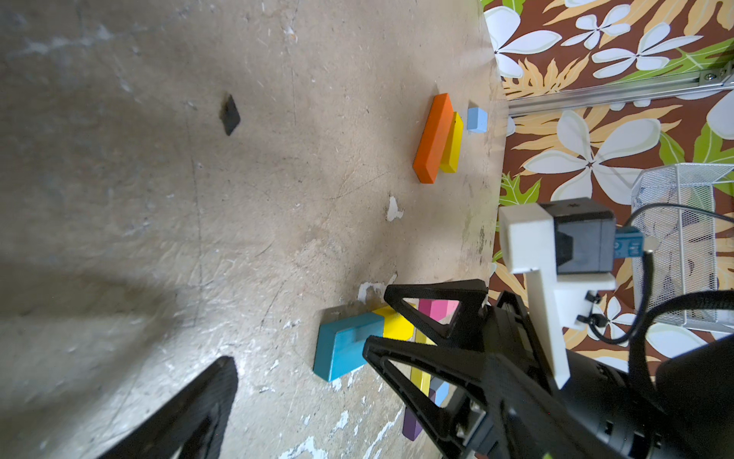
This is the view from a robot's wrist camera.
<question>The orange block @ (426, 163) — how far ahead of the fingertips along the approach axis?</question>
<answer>Something like 18.3 cm.</answer>
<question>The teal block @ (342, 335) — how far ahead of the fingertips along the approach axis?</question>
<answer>Something like 5.5 cm.</answer>
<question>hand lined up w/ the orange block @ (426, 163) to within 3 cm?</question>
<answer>no</answer>
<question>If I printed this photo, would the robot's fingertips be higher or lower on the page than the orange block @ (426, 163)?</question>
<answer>In the photo, the robot's fingertips appear lower than the orange block @ (426, 163).</answer>
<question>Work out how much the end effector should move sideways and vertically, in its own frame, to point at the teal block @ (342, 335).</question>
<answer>The alignment correction needed for the teal block @ (342, 335) in the gripper's own frame is 1.4 cm to the left and 4.5 cm down.</answer>
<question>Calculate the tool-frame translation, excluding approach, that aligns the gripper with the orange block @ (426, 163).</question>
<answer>The in-plane displacement from the gripper axis to the orange block @ (426, 163) amounts to 6.0 cm to the right and 2.6 cm up.</answer>
